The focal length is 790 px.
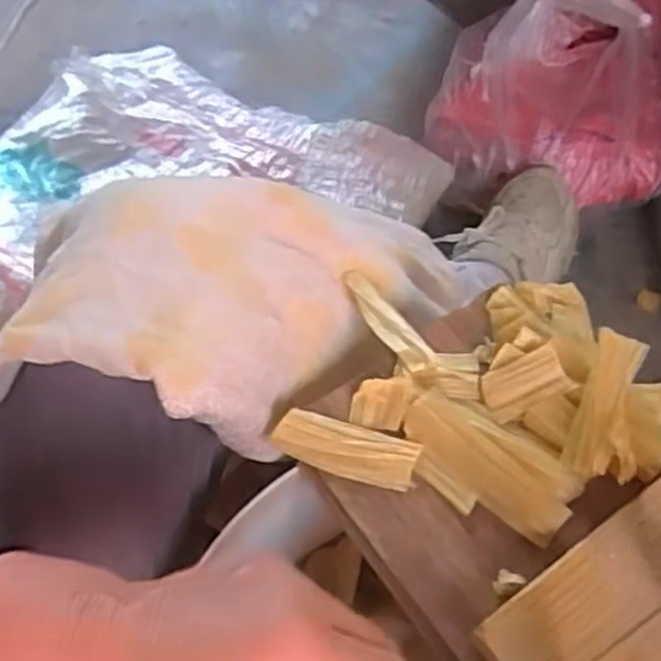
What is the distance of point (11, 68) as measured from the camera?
1.12 m

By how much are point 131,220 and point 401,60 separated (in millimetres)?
685

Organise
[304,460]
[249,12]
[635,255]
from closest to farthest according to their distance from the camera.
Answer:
[304,460] < [635,255] < [249,12]

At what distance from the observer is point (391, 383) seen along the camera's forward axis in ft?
1.35

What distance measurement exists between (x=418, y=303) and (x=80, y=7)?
3.074 ft

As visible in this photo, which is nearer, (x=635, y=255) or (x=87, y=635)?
(x=87, y=635)

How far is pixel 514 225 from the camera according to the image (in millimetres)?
733

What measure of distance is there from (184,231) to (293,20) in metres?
0.79

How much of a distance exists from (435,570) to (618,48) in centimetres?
69.1

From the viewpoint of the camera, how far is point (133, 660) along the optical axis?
0.834 feet

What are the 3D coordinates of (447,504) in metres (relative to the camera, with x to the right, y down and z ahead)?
(0.058, 0.086, 0.387)

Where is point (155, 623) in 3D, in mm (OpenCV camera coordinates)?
(-58, 98, 261)

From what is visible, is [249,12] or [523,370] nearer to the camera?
[523,370]

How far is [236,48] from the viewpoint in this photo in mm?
1108

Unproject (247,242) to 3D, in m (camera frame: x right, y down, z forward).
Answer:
(-0.045, -0.047, 0.433)

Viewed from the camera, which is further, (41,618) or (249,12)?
(249,12)

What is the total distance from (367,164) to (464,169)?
0.11 metres

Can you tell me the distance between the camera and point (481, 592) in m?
0.36

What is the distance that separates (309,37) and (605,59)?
0.41 m

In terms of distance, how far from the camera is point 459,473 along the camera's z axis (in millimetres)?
390

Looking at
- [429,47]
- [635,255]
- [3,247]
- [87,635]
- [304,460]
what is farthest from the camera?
[429,47]

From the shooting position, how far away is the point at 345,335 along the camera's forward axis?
46.3 cm

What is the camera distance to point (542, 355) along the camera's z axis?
40.2 cm
